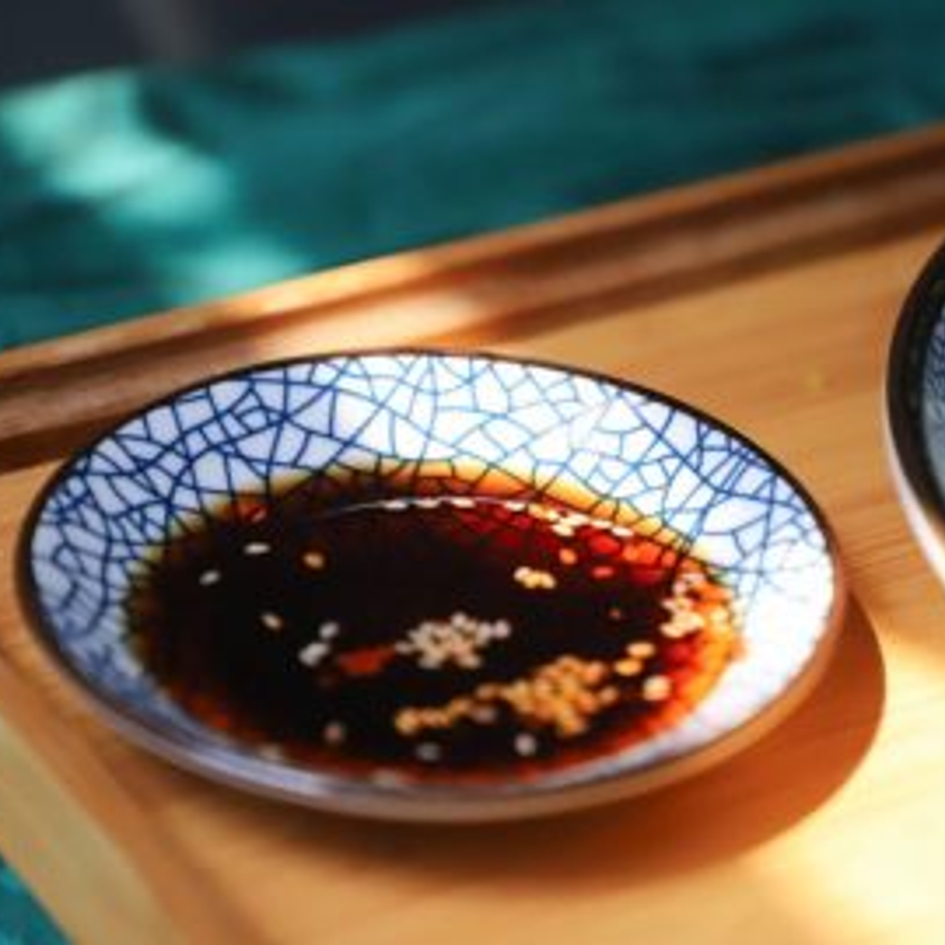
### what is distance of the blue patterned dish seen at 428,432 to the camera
17.7 inches.

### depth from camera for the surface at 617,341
19.6 inches.

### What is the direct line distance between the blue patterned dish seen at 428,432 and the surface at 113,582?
2.1 inches.

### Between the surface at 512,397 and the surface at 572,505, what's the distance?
0.8 inches.

